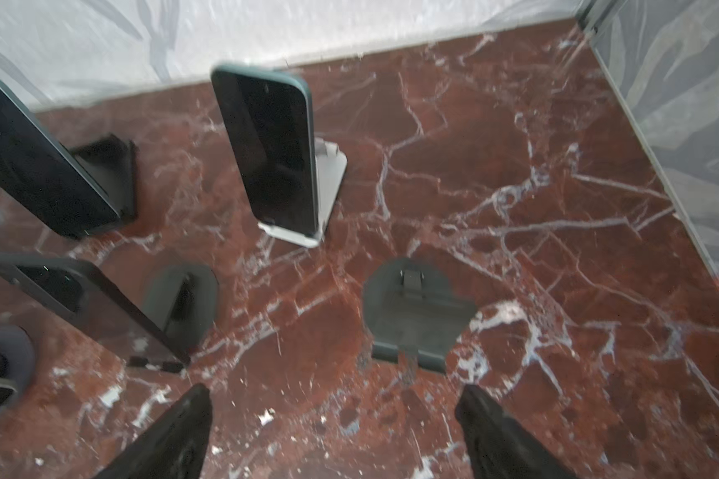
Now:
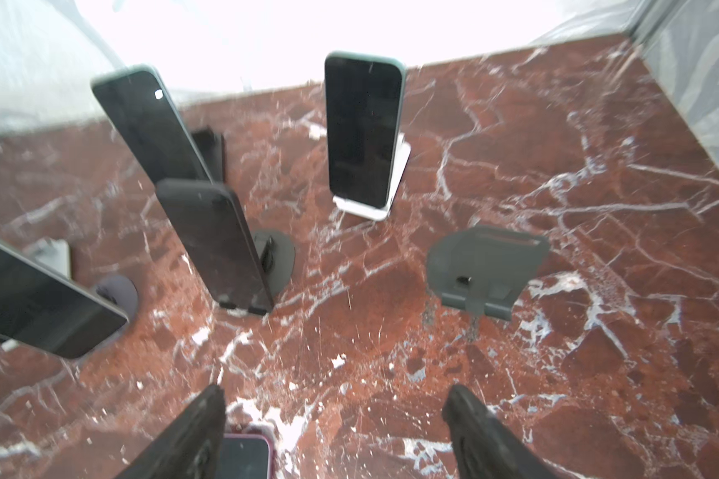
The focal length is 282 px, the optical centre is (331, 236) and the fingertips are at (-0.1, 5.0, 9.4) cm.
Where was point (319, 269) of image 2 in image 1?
[245, 309]
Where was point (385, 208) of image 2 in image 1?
[316, 234]
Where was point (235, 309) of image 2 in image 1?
[147, 364]
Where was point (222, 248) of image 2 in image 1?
[103, 319]
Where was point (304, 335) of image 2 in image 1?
[228, 389]
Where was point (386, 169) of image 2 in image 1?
[308, 194]
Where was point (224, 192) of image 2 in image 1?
[74, 272]
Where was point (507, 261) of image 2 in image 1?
[436, 314]
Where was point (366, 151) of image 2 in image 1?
[280, 175]
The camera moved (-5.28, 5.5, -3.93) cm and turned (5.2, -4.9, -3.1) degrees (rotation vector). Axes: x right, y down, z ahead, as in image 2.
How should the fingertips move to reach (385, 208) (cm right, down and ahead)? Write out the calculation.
Match in image 1: (316, 234)
Lens distortion: small
With the camera's turn undone = (316, 234) rotated by (-5.2, 4.9, 3.1) degrees = (340, 259)
Parallax in y = 259 - 208 = 51 px
Pixels from centre = 259 - 236 = 23 px
Depth = (focal length * move down - pixels from centre * move ahead) / parallax = (282 * 5.5 - 23 * (-3.93)) / 51 = (1551 - (-90.39)) / 51 = 1641.39 / 51 = 32.2 cm
Right of the camera ~ 6.2 cm
Down from the camera ~ -3.0 cm
From the fingertips = (right, down, depth) - fingertips = (6.2, -3.0, 32.2) - (-0.1, 5.0, 9.4) = (6.3, -8.0, 22.8) cm
Is that point where the fingertips would close? no
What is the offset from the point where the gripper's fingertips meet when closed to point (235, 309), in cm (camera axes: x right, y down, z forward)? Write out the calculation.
Match in image 1: (147, 364)
Lens distortion: small
With the camera's turn undone = (147, 364) rotated by (-5.2, 4.9, 3.1) degrees = (165, 379)
Parallax in x = 165 - 235 = -70 px
Pixels from centre = 165 - 331 = -166 px
Depth = (focal length * move right - pixels from centre * move ahead) / parallax = (282 * (-5.28) - (-166) * (-3.93)) / (-70) = (-1488.96 - 652.38) / (-70) = -2141.34 / (-70) = 30.6 cm
Right of the camera ~ -10.4 cm
Down from the camera ~ 7.4 cm
From the fingertips = (right, down, depth) - fingertips = (-10.4, 7.4, 30.6) - (-0.1, 5.0, 9.4) = (-10.3, 2.4, 21.2) cm
Is that point where the fingertips would close? no
